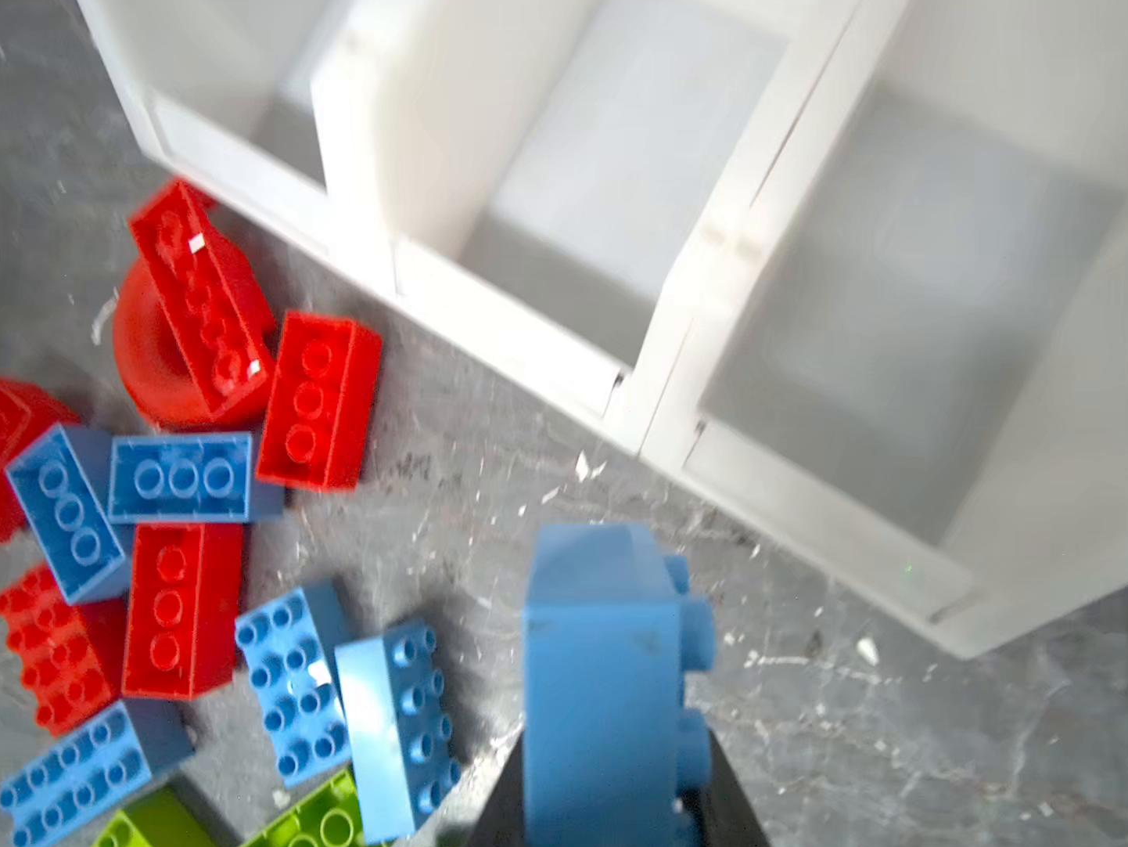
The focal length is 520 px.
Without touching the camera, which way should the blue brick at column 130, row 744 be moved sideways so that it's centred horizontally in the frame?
right
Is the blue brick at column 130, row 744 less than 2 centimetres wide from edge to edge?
no
